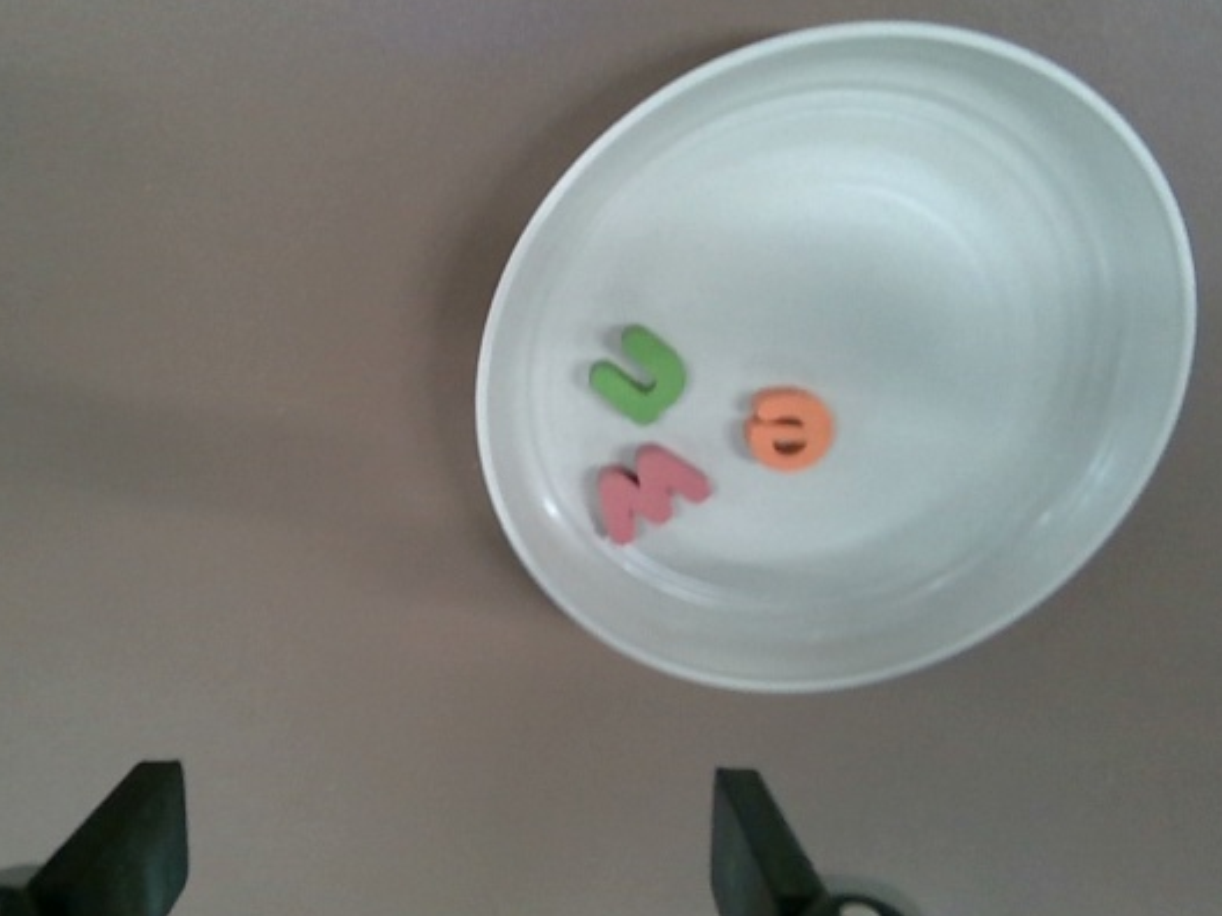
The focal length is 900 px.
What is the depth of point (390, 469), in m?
0.293
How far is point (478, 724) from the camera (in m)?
0.337
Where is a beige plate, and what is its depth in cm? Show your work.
Pixel: (1067, 249)
Endpoints: (515, 548), (1156, 164)
Apparent span = √((1156 - 515)² + (548 - 164)²) = 747 px
Real span ≈ 19.6 cm
Depth = focal length × real span / apparent span = 900 × 19.6 / 747 = 23.6 cm
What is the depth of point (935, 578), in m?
0.292
